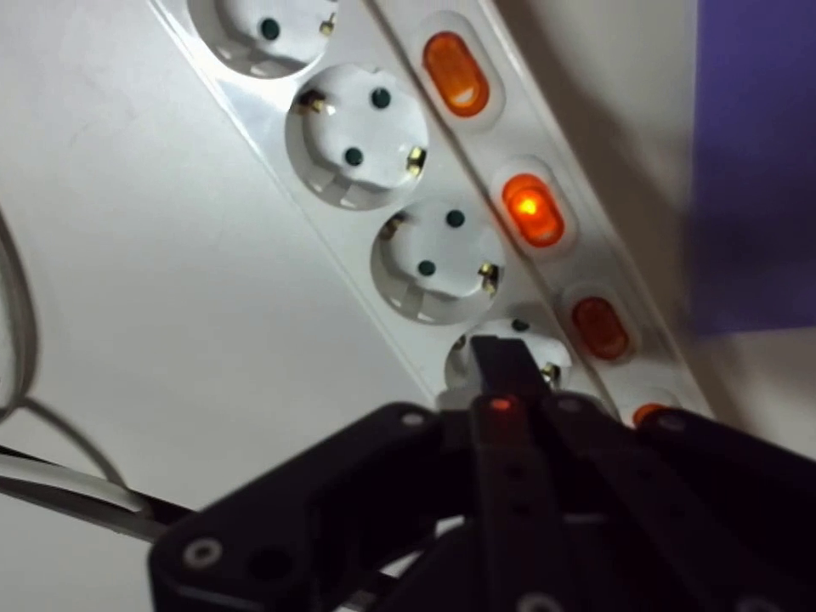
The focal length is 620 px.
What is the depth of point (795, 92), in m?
0.18
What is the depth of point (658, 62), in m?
0.18
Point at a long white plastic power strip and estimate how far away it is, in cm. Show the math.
Position in the image: (387, 164)
Endpoints: (341, 270), (554, 119)
Apparent span = √((554 − 341)² + (270 − 119)²) = 261 px
Physical span ≈ 7.4 cm
Depth = focal length × physical span / apparent span = 620 × 7.4 / 261 = 17.6 cm
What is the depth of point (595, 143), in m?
0.20
